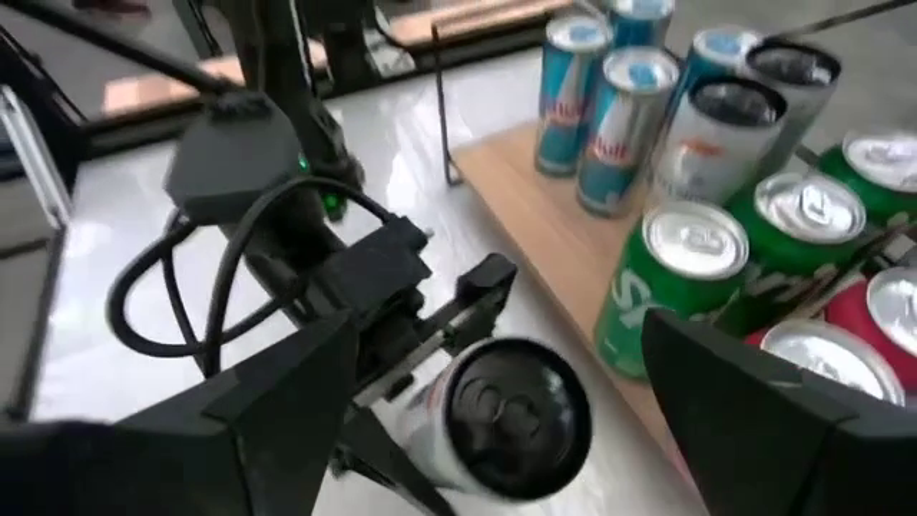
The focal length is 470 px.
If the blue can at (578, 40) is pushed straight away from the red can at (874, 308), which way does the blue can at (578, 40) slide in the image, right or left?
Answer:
left
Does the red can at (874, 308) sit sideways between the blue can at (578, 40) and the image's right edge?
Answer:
yes
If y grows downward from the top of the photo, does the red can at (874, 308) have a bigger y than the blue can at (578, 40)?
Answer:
yes
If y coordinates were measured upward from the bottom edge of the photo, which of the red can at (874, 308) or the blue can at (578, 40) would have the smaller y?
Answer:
the red can
